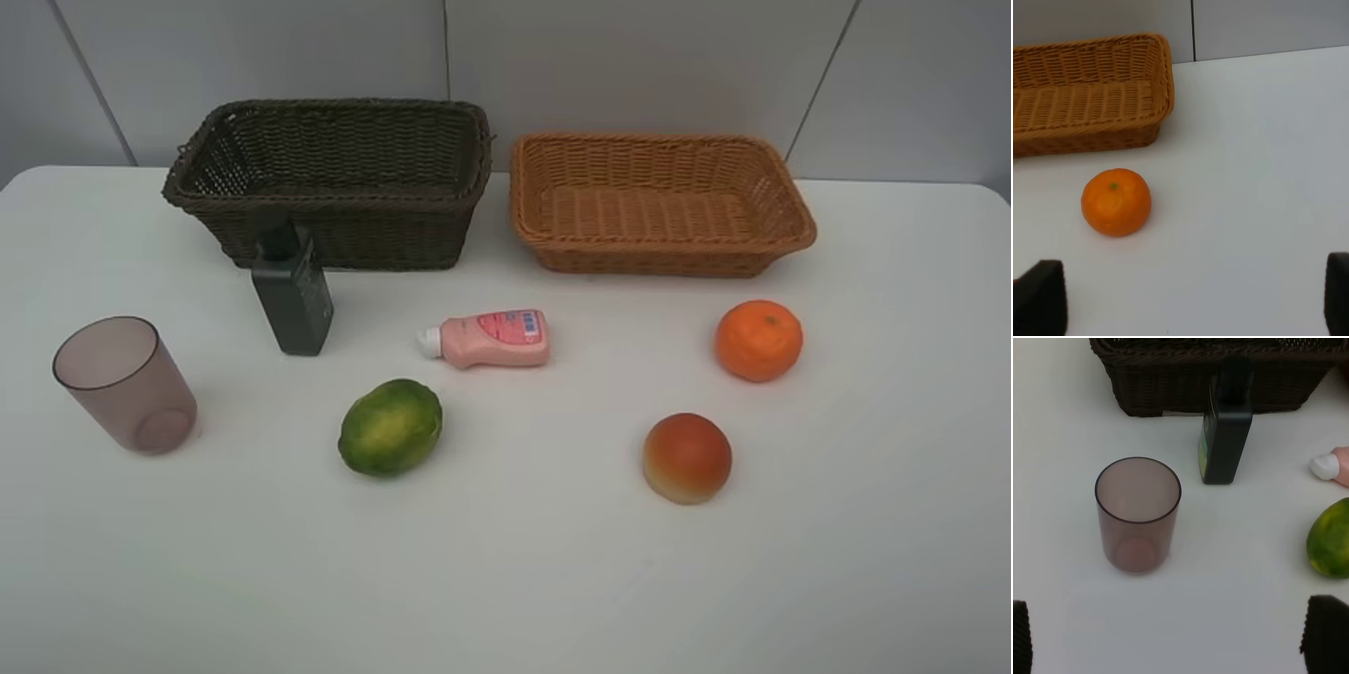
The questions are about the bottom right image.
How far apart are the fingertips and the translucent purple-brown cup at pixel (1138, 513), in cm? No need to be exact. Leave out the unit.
29
